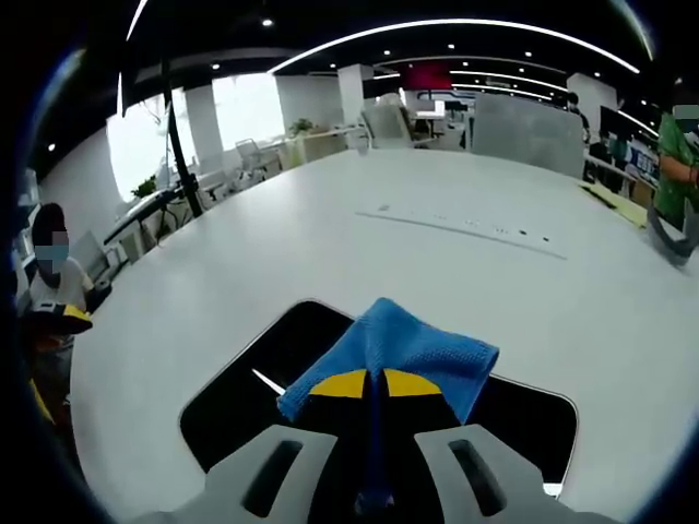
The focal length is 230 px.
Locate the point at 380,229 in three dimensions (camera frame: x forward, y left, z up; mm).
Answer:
(284, -24, 46)

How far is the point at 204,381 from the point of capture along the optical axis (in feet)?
0.438

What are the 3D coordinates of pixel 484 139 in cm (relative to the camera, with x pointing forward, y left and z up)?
(65.8, -44.8, 46.5)

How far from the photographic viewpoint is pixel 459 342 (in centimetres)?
10.7

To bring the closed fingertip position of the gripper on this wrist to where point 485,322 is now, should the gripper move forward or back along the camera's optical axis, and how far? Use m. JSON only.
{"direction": "forward", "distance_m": 0.025}

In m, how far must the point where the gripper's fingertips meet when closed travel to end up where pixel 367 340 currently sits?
0.015

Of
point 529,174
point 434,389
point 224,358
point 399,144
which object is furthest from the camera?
point 399,144

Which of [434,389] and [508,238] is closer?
[434,389]

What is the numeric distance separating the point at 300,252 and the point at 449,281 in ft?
0.549

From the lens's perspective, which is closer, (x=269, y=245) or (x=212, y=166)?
(x=269, y=245)

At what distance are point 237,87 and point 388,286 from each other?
549.1cm

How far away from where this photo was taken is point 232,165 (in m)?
3.796

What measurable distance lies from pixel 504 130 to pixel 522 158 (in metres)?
0.122

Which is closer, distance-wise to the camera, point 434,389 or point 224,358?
point 434,389

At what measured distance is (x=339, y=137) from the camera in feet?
11.614

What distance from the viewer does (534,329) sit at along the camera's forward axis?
136 millimetres

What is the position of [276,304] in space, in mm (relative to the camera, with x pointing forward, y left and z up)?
(199, 76, -34)

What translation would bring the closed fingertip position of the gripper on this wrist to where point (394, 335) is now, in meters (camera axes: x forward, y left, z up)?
(0.001, -0.008, 0.016)

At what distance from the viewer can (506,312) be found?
0.155 m

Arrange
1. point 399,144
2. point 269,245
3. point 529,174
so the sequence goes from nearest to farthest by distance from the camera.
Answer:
point 269,245 < point 529,174 < point 399,144

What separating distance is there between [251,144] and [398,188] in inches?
155.64

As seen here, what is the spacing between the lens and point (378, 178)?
0.477 m

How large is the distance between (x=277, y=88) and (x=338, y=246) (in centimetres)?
575.4

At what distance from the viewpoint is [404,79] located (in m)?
2.035

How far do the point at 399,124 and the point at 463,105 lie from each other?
5.211 metres

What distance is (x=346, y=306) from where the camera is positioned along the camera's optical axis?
186 millimetres

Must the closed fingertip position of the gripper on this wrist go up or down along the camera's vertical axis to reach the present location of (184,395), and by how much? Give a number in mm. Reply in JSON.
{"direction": "down", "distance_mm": 47}
